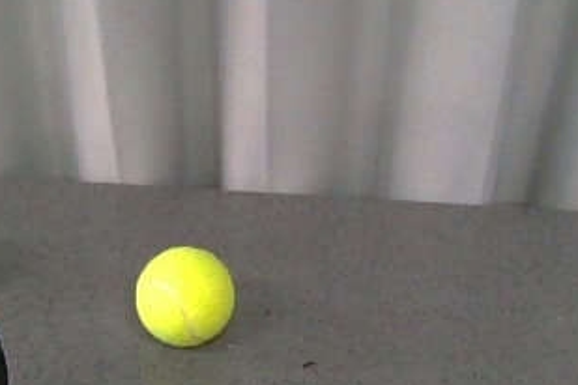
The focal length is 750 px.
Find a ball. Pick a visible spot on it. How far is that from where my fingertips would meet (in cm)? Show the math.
Where the fingertips would meet: at (302, 361), depth ≈ 10.0 cm
Ball: at (182, 288), depth ≈ 49.6 cm
Forward = object depth − fingertip depth = 49.6 − 10.0 = 39.6 cm
Right of the fingertips ≈ -4.9 cm
Down from the fingertips ≈ 4.0 cm
Distance = √(forward² + right² + down²) = √(39.6² + (-4.9)² + 4.0²) = 40.1 cm
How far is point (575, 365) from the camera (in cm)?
50.9
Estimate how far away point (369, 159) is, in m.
0.726
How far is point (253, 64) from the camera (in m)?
0.643
